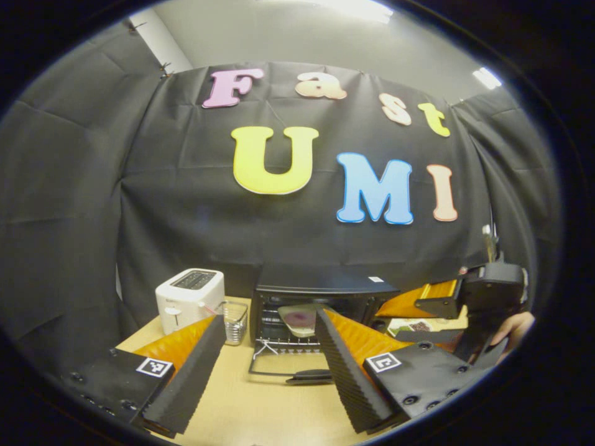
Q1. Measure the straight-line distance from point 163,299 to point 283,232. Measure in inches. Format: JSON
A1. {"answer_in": 19.3}

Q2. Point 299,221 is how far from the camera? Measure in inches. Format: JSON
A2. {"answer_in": 29.4}

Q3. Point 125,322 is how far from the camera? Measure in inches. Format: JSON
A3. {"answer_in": 21.3}

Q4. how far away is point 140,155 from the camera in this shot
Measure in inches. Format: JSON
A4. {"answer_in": 25.6}

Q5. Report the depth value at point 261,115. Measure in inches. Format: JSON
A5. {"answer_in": 29.9}

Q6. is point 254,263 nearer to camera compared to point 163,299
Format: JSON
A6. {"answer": false}

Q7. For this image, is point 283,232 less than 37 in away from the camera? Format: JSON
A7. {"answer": true}

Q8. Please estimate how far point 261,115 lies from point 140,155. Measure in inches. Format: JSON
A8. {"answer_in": 23.5}

